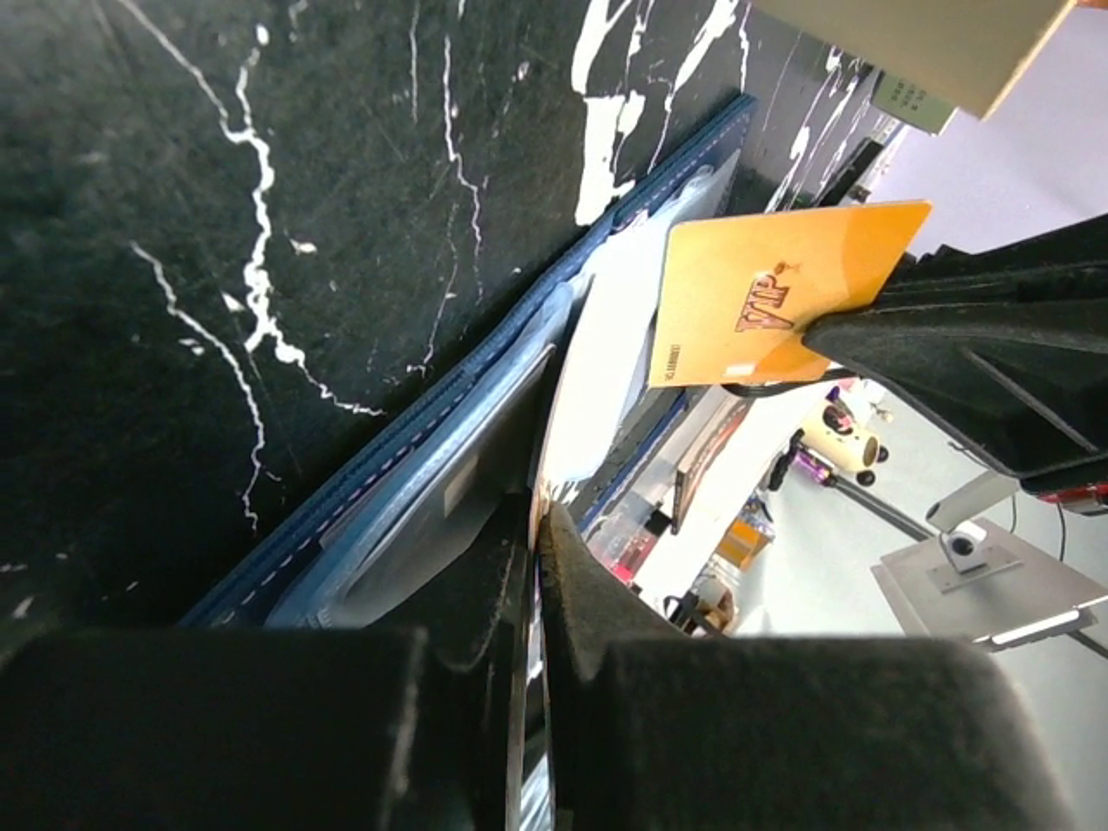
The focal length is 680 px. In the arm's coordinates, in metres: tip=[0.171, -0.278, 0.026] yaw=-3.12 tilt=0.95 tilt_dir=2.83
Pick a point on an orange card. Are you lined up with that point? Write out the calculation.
Orange card: at (748, 281)
Where the gripper would land if it went straight down: (491, 476)
Error right in the image ≈ 0.072 m
Error up in the image ≈ 0.010 m
Image right, in the arm's axes = (cos(yaw), sin(yaw)) = (cos(-3.12), sin(-3.12)) = (-1.000, -0.022)
Image up, in the arm's axes = (-sin(yaw), cos(yaw)) = (0.022, -1.000)
Move = error right · image right + error up · image up = 0.072 · (-1.000, -0.022) + 0.010 · (0.022, -1.000) = (-0.072, -0.012) m
Goal = tip + move = (0.171, -0.278) + (-0.072, -0.012) = (0.099, -0.290) m
Length of the move = √((-0.072)² + (-0.012)²) = 0.073 m
Lined up (within 0.02 m)? 0.073 ≥ 0.02, so no
